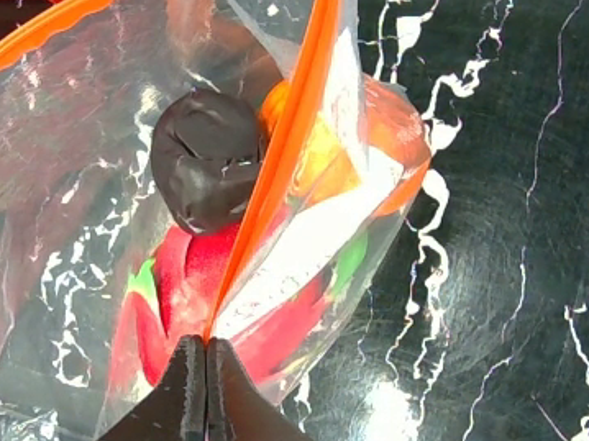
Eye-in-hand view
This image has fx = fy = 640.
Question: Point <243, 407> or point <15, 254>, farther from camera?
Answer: point <15, 254>

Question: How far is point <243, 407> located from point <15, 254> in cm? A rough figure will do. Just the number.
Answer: 36

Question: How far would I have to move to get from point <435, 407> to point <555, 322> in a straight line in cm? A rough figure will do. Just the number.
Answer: 8

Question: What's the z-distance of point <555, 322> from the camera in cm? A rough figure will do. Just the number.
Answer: 36

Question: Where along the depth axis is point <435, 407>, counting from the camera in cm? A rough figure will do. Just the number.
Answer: 37

